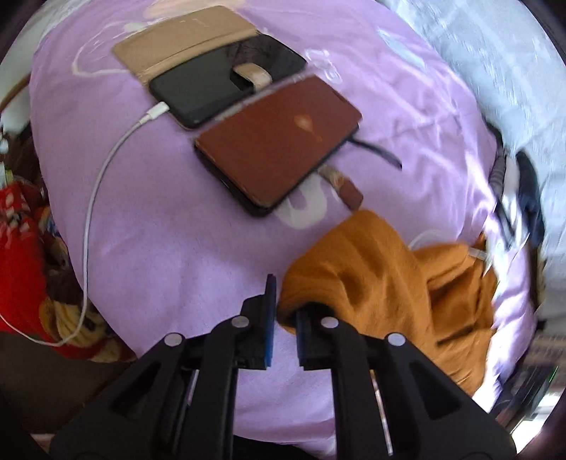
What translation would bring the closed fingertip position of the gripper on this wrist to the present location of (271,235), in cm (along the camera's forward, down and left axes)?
(1.2, -3.0, 0.8)

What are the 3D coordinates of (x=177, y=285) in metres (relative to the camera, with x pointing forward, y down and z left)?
(0.117, 0.034, 0.064)

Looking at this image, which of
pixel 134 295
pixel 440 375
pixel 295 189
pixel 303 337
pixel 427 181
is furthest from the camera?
pixel 427 181

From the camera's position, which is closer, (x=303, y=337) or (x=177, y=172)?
(x=303, y=337)

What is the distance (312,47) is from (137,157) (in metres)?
0.232

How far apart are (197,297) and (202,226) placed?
0.043m

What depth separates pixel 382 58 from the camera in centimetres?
25.3

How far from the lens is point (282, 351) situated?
5.12 inches

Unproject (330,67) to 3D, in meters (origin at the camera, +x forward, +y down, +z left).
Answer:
(0.198, -0.186, -0.054)

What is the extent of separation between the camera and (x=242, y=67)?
15.5cm

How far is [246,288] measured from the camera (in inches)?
5.15

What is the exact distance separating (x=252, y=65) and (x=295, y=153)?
4.10 inches

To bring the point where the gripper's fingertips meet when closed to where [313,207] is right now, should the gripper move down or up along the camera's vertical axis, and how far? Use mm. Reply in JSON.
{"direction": "up", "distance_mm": 50}

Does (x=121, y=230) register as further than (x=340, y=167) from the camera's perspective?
No

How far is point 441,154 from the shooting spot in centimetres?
24.5

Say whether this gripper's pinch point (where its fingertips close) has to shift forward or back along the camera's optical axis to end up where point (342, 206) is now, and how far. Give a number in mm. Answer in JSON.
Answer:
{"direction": "forward", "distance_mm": 35}

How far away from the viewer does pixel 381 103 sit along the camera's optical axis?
0.702 feet

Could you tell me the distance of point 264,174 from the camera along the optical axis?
136 mm

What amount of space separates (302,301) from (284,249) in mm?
55

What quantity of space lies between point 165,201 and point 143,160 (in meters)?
0.036

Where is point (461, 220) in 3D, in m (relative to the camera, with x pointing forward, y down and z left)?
(0.236, -0.012, -0.254)

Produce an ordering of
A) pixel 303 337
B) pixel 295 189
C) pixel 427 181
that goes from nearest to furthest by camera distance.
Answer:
pixel 303 337
pixel 295 189
pixel 427 181

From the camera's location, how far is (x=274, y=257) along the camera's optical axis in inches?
5.53

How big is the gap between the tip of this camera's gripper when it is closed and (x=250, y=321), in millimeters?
52

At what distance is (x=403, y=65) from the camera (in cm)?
27.9

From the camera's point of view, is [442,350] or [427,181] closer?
[442,350]

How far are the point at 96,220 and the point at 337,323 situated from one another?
0.152m
